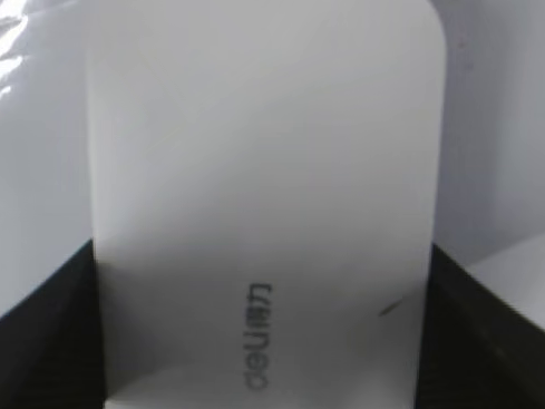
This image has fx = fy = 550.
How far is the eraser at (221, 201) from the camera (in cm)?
9.6
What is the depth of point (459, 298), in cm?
8.9
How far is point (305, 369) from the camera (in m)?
0.101
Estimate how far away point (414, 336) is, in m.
0.101
